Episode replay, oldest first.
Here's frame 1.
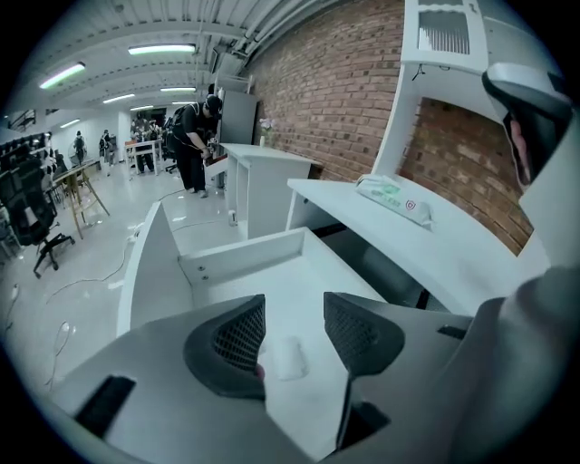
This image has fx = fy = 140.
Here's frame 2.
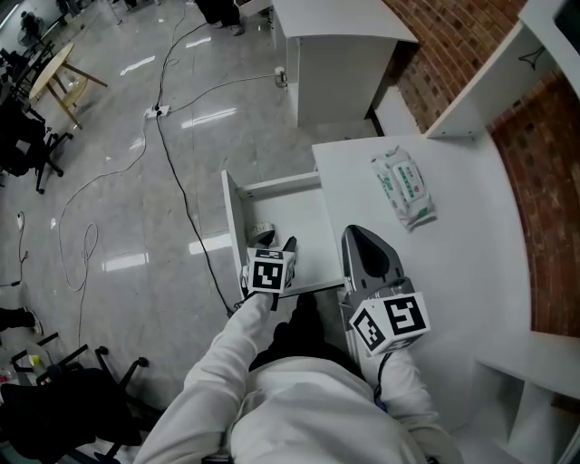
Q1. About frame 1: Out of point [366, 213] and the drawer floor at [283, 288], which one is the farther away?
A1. the drawer floor at [283, 288]

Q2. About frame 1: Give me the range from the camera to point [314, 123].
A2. 941 millimeters

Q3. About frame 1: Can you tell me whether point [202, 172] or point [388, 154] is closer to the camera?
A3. point [388, 154]

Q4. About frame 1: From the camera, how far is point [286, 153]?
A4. 1126 millimeters

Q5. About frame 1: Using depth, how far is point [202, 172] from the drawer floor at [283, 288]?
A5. 1841 millimeters

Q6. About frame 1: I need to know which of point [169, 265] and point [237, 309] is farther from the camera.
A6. point [169, 265]

